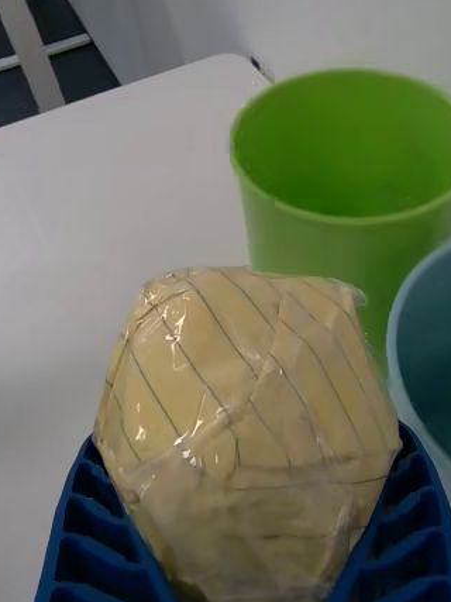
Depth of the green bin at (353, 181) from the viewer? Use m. 0.476 meters.
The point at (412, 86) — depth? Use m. 0.386 meters.
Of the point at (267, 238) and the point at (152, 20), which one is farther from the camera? The point at (152, 20).
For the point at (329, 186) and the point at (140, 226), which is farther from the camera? The point at (140, 226).
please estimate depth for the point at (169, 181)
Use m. 0.694 meters.
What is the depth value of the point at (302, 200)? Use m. 0.490 meters.
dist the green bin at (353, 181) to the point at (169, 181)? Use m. 0.288 meters.
